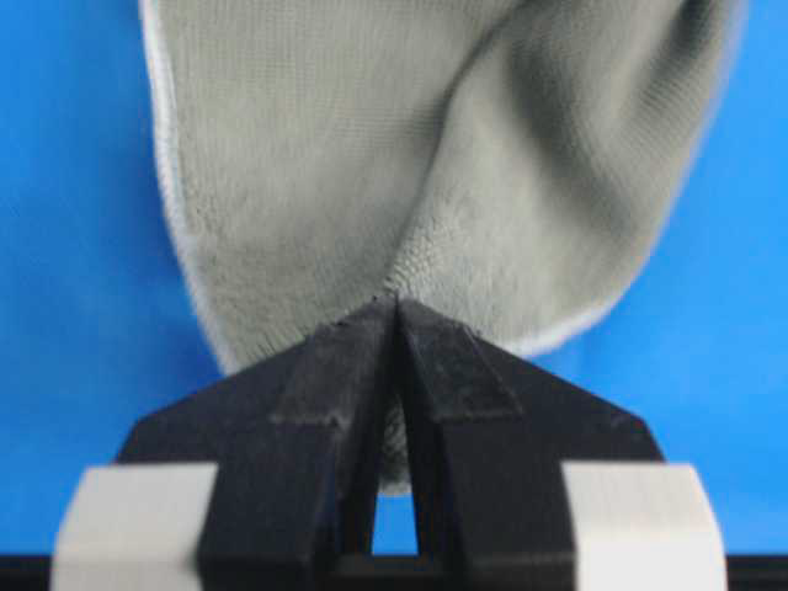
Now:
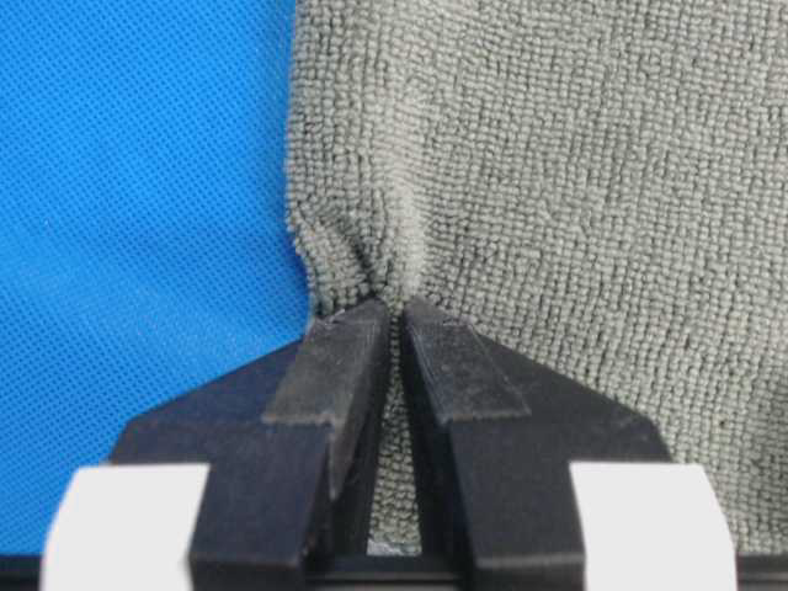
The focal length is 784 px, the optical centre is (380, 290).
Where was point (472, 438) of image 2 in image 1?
on the gripper
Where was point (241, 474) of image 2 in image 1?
on the gripper
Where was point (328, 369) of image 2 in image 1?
on the gripper
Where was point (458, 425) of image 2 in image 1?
on the gripper
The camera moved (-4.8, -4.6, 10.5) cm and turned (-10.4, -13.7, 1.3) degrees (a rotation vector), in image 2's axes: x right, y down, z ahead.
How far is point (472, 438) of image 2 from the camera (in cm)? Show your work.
Match in image 1: it moves with the camera, so can't triangulate
Depth ~ 7.8 cm
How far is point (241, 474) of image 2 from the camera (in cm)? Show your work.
Match in image 1: it moves with the camera, so can't triangulate
Depth ~ 7.2 cm
